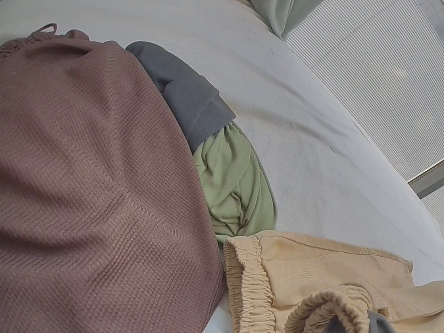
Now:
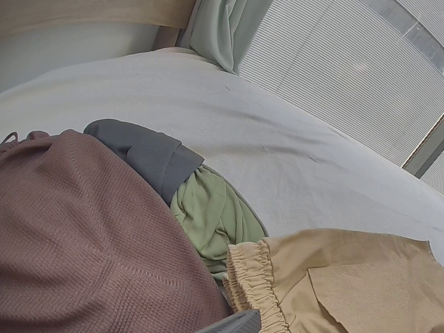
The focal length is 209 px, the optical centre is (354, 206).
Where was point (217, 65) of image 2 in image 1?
[268, 25]
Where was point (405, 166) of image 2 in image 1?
[411, 183]
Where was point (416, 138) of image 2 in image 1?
[431, 160]
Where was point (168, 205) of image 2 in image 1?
[192, 153]
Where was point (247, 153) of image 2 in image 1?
[275, 123]
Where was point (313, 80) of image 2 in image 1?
[354, 72]
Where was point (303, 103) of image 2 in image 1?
[337, 90]
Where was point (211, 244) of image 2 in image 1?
[223, 205]
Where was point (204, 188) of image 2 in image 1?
[230, 147]
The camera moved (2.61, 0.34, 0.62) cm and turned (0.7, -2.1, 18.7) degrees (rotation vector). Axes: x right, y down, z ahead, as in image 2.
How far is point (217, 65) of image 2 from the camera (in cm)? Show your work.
Match in image 1: (268, 25)
Lens distortion: too large to triangulate
Depth ≈ 70.3 cm
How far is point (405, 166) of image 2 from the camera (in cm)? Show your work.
Match in image 1: (411, 183)
Lens distortion: small
With the camera's turn undone = (411, 183) rotated by (-0.7, 2.1, -18.7) degrees = (409, 167)
Parallax in x = 409 - 405 = 4 px, too small to triangulate
Depth ≈ 151.5 cm
